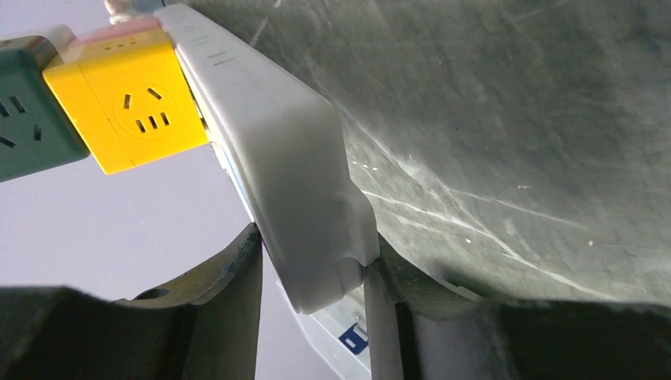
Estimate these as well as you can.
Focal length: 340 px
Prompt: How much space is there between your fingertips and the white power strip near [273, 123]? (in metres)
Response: 0.07 m.

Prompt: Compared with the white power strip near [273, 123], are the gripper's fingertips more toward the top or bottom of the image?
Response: Bottom.

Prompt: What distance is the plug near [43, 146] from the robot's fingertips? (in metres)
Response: 0.15 m.

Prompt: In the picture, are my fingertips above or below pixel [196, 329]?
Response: Above.

